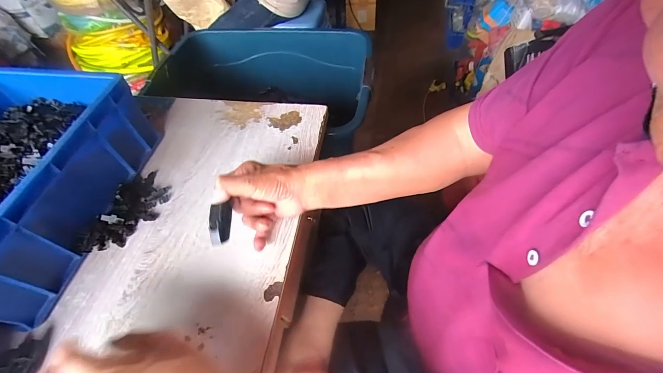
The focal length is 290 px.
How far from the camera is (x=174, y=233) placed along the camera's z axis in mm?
420

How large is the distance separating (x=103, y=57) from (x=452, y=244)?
2.343 meters

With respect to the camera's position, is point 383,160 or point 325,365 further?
point 325,365

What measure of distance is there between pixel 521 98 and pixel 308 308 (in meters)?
0.460

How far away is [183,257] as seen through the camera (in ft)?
1.311

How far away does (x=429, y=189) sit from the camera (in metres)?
0.398

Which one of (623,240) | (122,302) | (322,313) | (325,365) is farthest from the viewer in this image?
(322,313)

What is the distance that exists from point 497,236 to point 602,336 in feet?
0.340

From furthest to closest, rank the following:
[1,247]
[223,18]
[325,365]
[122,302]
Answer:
[223,18] > [325,365] > [122,302] > [1,247]

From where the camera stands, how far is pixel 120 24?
1.778m

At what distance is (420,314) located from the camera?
363mm

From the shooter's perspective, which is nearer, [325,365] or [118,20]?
[325,365]

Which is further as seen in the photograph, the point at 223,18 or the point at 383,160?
the point at 223,18

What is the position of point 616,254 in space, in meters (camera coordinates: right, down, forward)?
(0.164, 0.039, 0.169)

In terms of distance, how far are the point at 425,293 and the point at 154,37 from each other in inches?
80.41

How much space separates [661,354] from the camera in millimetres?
143

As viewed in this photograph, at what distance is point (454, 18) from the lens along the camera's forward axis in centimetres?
189.8

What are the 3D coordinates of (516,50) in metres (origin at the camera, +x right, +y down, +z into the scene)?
(0.491, -0.362, 0.781)

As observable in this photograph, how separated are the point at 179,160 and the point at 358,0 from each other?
1.984m

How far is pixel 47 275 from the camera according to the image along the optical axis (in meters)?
0.365

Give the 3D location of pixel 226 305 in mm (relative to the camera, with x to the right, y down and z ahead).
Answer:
(-129, 146, 361)

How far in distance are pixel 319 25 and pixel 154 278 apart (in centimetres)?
142.1

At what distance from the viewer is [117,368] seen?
0.781 feet
